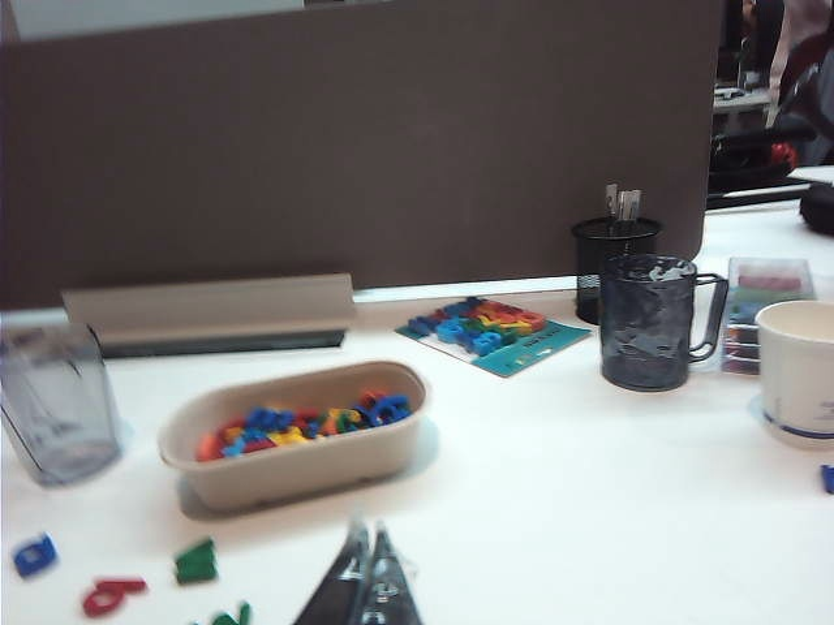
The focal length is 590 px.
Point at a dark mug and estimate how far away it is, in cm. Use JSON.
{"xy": [648, 322], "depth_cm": 47.7}
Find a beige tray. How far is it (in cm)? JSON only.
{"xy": [293, 458], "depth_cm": 38.5}
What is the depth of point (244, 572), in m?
0.352
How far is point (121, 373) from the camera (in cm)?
64.1
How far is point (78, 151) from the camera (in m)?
0.708
